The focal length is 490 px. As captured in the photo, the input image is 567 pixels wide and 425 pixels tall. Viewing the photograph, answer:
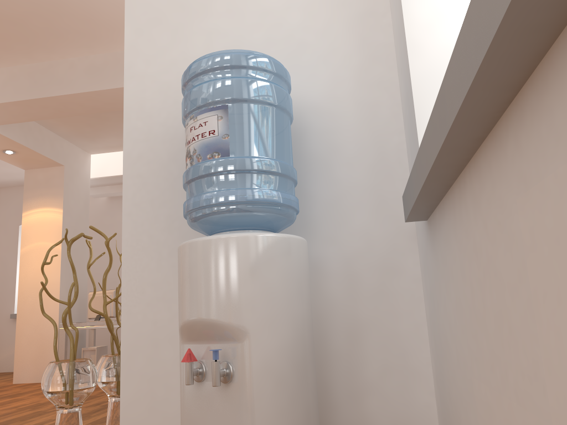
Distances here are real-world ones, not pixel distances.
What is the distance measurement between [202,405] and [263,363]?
239 millimetres

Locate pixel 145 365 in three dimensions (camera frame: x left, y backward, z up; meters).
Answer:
(0.51, -1.81, -0.56)

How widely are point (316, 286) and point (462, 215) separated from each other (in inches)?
33.7

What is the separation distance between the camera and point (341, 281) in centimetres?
176

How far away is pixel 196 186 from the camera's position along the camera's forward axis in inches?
58.9

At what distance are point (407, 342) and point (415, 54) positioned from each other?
3.15 feet

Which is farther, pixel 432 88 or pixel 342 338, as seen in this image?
pixel 342 338

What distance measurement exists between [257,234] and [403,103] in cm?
80

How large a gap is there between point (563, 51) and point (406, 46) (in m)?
1.18

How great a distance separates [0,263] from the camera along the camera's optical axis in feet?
29.8

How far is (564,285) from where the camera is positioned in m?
0.53

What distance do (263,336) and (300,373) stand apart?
16 cm

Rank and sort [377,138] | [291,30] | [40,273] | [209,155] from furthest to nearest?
[40,273]
[291,30]
[377,138]
[209,155]

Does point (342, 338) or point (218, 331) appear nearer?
point (218, 331)

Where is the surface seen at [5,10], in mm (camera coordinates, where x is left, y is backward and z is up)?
(2408, -4250, 1747)

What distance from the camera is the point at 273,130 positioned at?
152 centimetres

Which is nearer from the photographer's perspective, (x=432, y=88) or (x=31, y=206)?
(x=432, y=88)

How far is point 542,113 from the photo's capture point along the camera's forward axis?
0.55 m

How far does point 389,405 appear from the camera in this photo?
65.2 inches

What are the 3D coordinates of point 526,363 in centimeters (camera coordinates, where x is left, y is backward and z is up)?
(-34, -68, -21)

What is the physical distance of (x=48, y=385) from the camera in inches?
71.6

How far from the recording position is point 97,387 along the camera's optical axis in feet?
18.4

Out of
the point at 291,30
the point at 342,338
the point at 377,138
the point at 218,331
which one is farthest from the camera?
the point at 291,30
